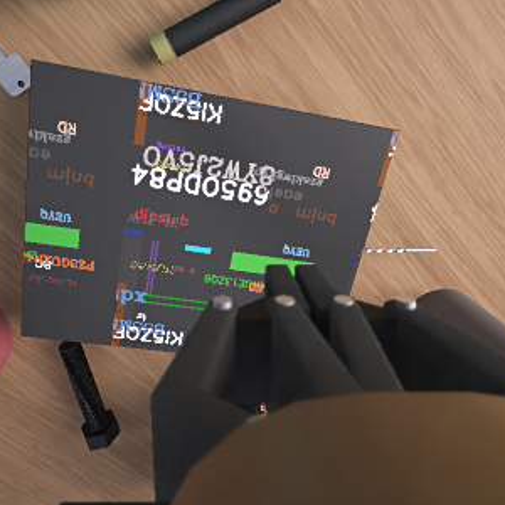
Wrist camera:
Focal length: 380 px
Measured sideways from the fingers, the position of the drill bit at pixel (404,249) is 113 mm right.
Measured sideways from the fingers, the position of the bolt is 124 mm left.
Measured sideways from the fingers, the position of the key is 154 mm left.
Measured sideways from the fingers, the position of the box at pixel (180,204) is 49 mm left.
